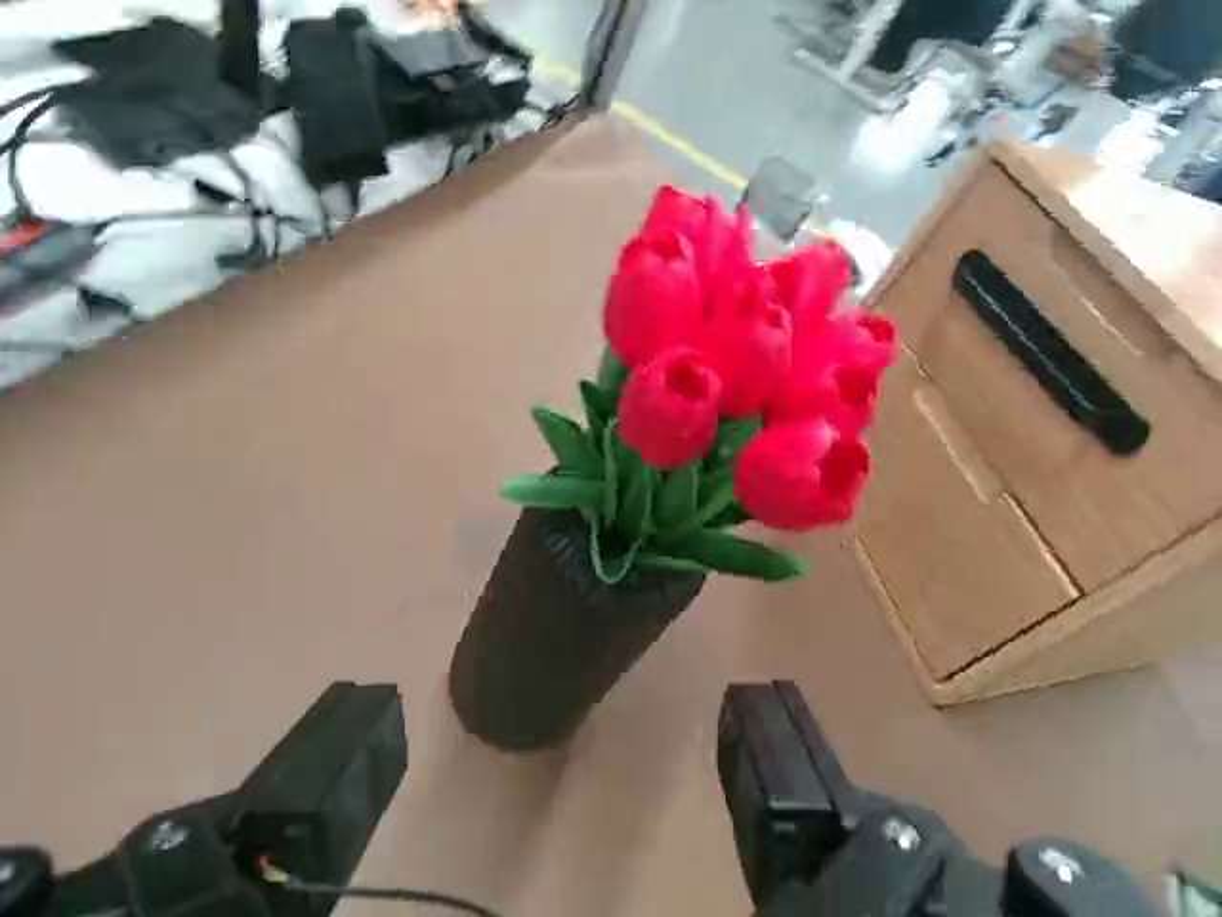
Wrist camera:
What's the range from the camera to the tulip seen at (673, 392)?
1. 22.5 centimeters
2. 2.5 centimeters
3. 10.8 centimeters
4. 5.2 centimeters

1

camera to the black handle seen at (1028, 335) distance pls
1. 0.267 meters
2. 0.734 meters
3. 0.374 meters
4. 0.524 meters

4

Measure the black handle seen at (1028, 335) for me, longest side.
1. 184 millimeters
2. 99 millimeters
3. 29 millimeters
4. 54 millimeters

1

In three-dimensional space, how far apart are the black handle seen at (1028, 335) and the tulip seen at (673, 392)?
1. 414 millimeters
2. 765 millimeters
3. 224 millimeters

1

